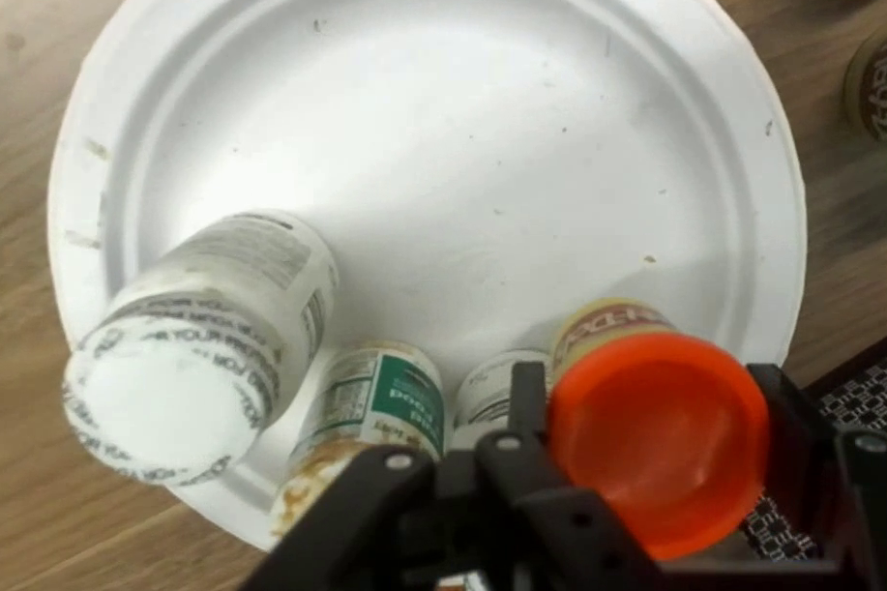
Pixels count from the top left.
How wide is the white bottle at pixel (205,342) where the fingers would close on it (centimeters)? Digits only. 4.3
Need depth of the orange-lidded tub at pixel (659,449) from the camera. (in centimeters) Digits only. 15.0
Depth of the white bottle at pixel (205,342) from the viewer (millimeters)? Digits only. 142
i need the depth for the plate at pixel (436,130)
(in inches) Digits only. 8.3
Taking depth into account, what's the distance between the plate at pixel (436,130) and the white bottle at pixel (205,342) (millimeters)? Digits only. 99
